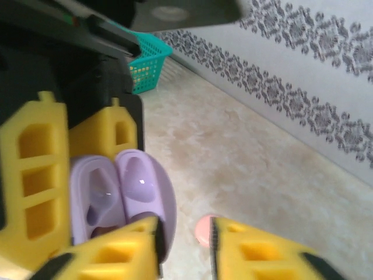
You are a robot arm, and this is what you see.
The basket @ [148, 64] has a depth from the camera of 52.3 centimetres.
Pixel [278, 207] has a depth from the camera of 38.0 centimetres.
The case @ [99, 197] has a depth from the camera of 8.6 centimetres.
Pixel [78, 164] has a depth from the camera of 7.7 centimetres.
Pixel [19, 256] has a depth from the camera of 6.1 centimetres.
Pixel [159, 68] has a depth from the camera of 55.9 centimetres.
